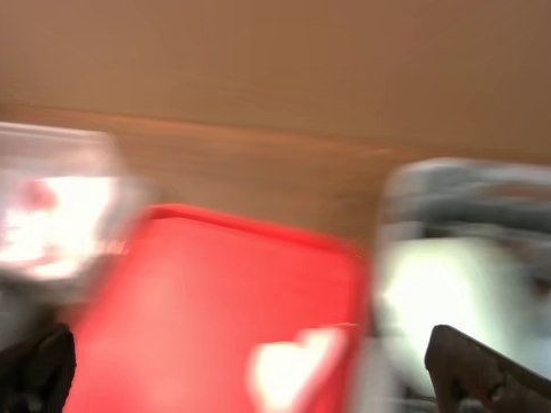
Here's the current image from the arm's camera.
- Quick one: how much further out is the spot at pixel (163,79) than the spot at pixel (323,379)? No need to be exact.
- My estimate is 17 centimetres.
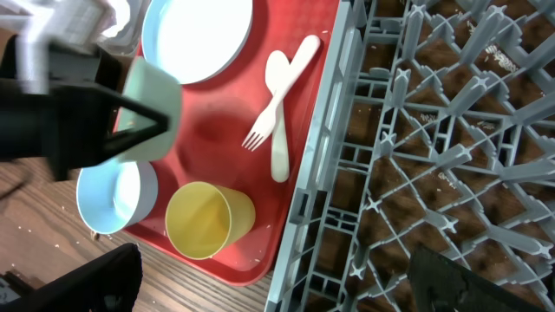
- Quick one: how much further out is the spot at pixel (305,32) than the spot at pixel (449,182)? No need to be exact.
- My estimate is 8 centimetres.
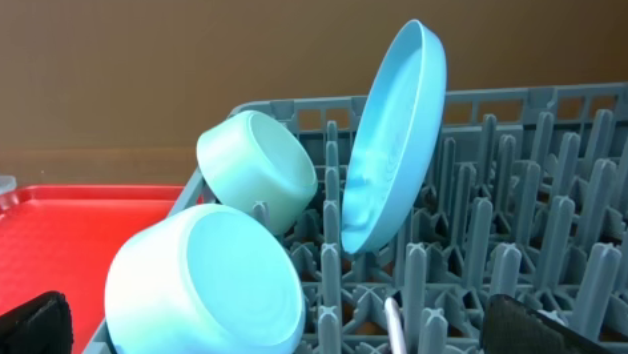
- Quick one: how much further out is the spot at pixel (531,293) than the spot at pixel (518,336)? No need to be exact.
- My estimate is 25 centimetres.
